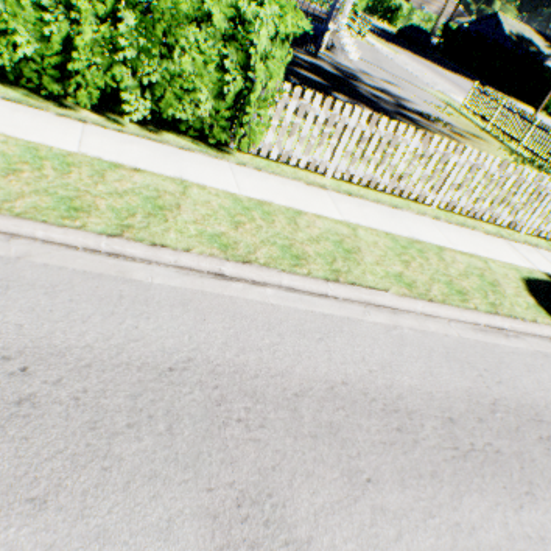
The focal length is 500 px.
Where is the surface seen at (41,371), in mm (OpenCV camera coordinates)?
(-1762, 724, 3582)

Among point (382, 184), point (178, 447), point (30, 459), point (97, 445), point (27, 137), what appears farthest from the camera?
point (382, 184)

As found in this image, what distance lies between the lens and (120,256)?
5225 mm

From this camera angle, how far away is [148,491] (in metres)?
3.07

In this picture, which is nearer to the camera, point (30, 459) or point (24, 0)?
point (30, 459)

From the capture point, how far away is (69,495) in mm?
2843

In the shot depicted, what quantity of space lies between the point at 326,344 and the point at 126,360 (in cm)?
218

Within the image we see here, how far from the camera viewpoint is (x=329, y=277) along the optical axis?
6336mm

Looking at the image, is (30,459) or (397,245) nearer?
(30,459)

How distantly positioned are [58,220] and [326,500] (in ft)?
12.5

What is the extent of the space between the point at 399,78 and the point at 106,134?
77.7 feet

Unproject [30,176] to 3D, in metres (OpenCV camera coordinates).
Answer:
(-2.76, -1.07, 5.69)

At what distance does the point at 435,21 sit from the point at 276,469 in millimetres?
94453

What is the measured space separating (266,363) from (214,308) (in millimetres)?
848

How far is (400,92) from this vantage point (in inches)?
939

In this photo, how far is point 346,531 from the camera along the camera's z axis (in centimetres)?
337

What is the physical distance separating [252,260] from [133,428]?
9.60 feet

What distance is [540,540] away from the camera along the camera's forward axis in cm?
400

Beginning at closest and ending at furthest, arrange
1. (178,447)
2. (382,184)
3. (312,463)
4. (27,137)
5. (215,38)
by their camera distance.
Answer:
(178,447), (312,463), (27,137), (215,38), (382,184)

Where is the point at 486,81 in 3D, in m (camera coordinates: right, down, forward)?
(19.97, -17.95, 52.34)

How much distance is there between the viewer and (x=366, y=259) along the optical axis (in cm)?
723

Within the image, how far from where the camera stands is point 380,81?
957 inches
